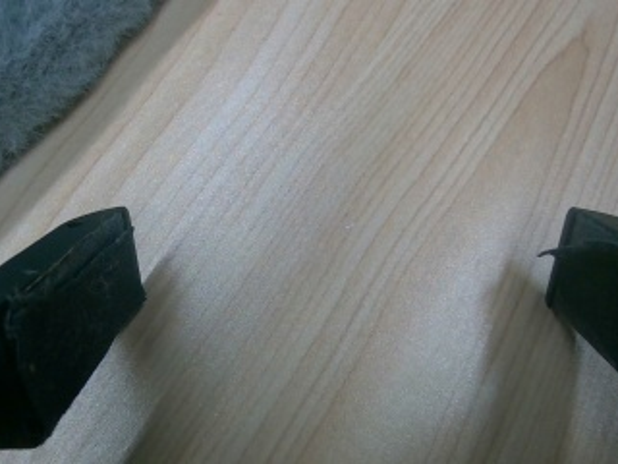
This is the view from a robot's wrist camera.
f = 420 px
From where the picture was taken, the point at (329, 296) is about 0.097 m away.
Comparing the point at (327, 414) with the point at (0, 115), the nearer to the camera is the point at (327, 414).
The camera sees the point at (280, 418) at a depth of 0.087 m.
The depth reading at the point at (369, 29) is 0.128 m.
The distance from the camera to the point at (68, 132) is 0.113 m.
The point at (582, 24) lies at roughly 0.129 m from the camera.
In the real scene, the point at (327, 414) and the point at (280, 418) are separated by 0.010 m, point to point.
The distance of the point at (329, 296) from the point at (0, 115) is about 0.096 m.
